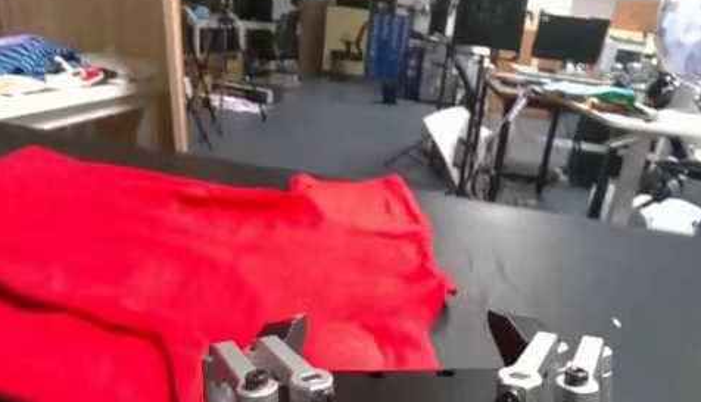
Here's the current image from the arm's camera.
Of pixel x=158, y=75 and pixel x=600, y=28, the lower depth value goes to pixel x=158, y=75.
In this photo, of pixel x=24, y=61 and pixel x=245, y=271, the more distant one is pixel x=24, y=61.
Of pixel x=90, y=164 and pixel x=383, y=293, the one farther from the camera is pixel x=90, y=164.
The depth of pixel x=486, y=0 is 2015 millimetres.
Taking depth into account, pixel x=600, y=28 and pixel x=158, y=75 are 3294 millimetres apart.
